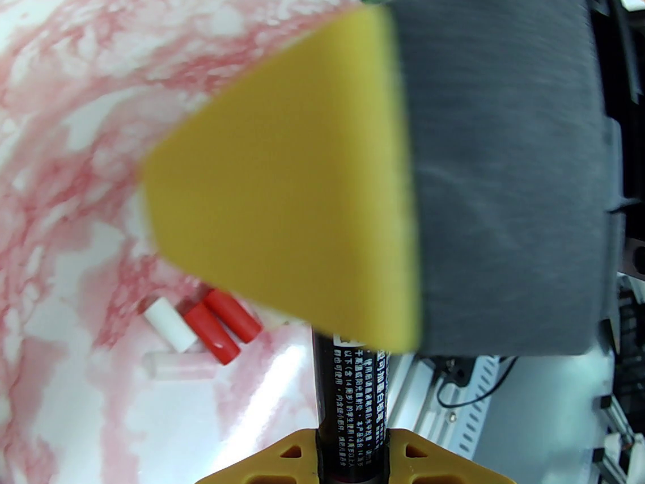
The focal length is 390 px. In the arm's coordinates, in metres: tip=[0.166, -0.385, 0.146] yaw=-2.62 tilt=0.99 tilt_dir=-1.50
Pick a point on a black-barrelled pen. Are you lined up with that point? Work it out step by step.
Black-barrelled pen: pixel (351, 385)
Where the gripper would land if lowered vertically: (199, 411)
Error right in the image ≈ -0.014 m (as if seen from straight overhead; perspective puts the point's pixel right of the landing spot)
Error up in the image ≈ 0.012 m
Image right, in the arm's axes = (cos(yaw), sin(yaw)) = (cos(-2.62), sin(-2.62)) = (-0.867, -0.498)
Image up, in the arm's axes = (-sin(yaw), cos(yaw)) = (0.498, -0.867)
Move = error right × image right + error up × image up = -0.014 × (-0.867, -0.498) + 0.012 × (0.498, -0.867) = (0.018, -0.003) m
Target = tip + move = (0.166, -0.385) + (0.018, -0.003) = (0.184, -0.388) m
Length of the move = √(0.018² + (-0.003)²) = 0.018 m
Lined up (within 0.02 m)? 0.018 < 0.02, so yes
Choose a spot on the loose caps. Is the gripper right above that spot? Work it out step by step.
Loose caps: pixel (216, 334)
Where the gripper would land if lowered vertically: (199, 411)
Error right in the image ≈ 0.004 m
Error up in the image ≈ 0.046 m
Image right, in the arm's axes = (cos(yaw), sin(yaw)) = (cos(-2.62), sin(-2.62)) = (-0.867, -0.498)
Image up, in the arm's axes = (-sin(yaw), cos(yaw)) = (0.498, -0.867)
Move = error right × image right + error up × image up = 0.004 × (-0.867, -0.498) + 0.046 × (0.498, -0.867) = (0.019, -0.042) m
Target = tip + move = (0.166, -0.385) + (0.019, -0.042) = (0.185, -0.427) m
Length of the move = √(0.019² + (-0.042)²) = 0.046 m
Lined up (within 0.02 m)? 0.046 ≥ 0.02, so no
